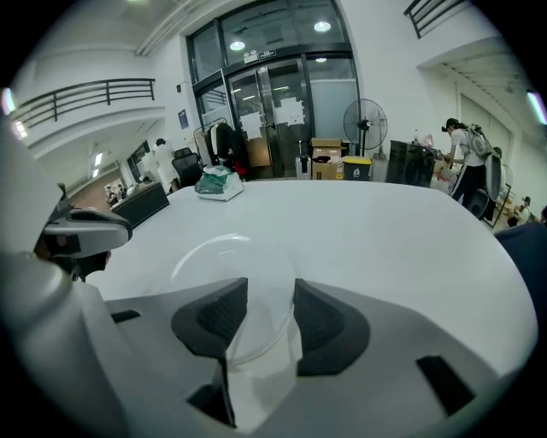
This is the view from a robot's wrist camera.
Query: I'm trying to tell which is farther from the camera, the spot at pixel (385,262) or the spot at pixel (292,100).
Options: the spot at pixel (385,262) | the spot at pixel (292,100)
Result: the spot at pixel (292,100)
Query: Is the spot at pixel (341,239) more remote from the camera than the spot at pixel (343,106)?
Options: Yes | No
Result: No
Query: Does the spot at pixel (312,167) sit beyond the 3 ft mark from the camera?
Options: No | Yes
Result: Yes
